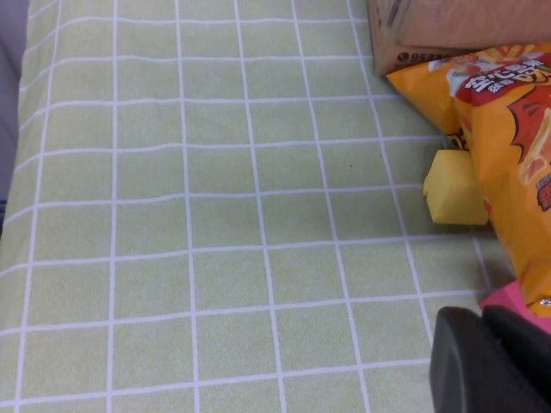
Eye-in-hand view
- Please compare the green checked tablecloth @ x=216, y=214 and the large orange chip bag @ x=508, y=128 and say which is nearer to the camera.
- the large orange chip bag
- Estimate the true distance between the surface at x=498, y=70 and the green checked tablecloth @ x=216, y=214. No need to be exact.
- approximately 20 cm
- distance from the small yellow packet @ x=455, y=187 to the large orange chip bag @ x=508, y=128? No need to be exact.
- approximately 6 cm
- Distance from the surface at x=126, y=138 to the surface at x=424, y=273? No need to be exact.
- approximately 23 cm
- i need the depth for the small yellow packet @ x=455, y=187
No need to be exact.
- approximately 34 cm
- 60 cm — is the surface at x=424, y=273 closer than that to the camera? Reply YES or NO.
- YES
